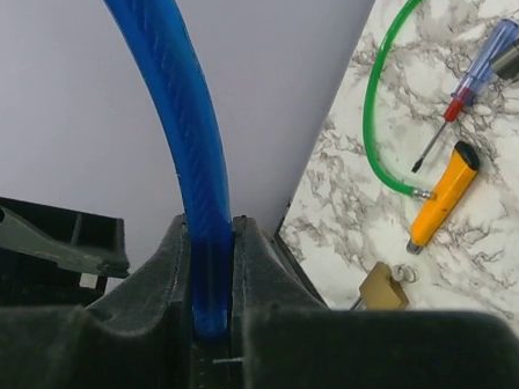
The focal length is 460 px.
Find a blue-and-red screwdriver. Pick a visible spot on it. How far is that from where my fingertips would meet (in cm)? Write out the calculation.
Where the fingertips would meet: at (223, 225), depth ~ 14.9 cm
Blue-and-red screwdriver: at (506, 31), depth ~ 47.6 cm
Forward = object depth - fingertip depth = 47.6 - 14.9 = 32.7 cm
Right of the fingertips ~ 28.7 cm
Down from the fingertips ~ -16.1 cm
Distance = sqrt(forward**2 + right**2 + down**2) = sqrt(32.7**2 + 28.7**2 + (-16.1)**2) = 46.4 cm
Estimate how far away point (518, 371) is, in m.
0.032
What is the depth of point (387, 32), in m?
0.690
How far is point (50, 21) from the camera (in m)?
0.686
